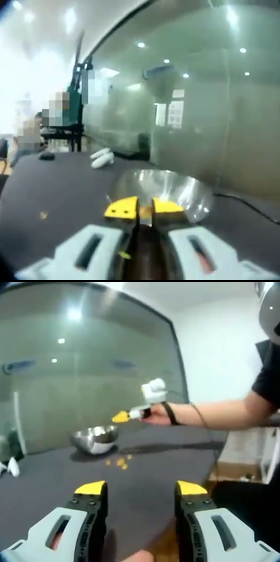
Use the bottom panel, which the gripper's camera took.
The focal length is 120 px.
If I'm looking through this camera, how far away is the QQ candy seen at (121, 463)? 13.9 inches
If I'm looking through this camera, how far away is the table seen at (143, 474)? 11.0 inches
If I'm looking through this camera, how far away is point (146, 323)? 43.5 inches
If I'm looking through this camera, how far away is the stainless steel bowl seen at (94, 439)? 15.0 inches
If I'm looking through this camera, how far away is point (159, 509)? 6.3 inches
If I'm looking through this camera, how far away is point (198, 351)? 53.0 inches
